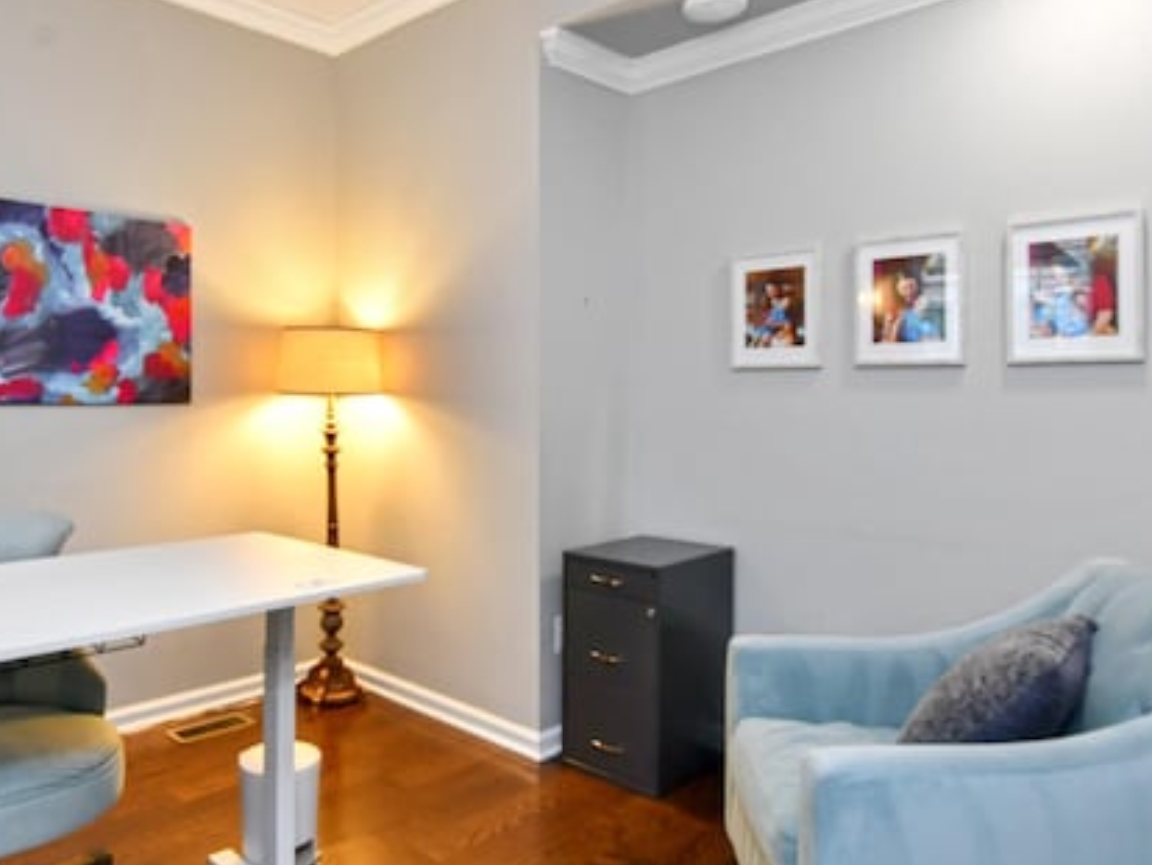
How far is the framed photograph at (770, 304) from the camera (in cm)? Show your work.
Edges: (777, 254), (776, 369)
Real size ≈ 37.1 cm
Size in pixels = √((777 - 776)² + (369 - 254)²) = 115 px
Focal length ≈ 910 px
Depth = focal length × real size / size in pixels = 910 × 37.1 / 115 = 293.6 cm
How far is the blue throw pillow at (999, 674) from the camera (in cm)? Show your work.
Edges: (907, 718), (1082, 708)
Real size ≈ 30.4 cm
Size in pixels = √((1082 - 907)² + (718 - 708)²) = 175 px
Depth = focal length × real size / size in pixels = 910 × 30.4 / 175 = 158.1 cm
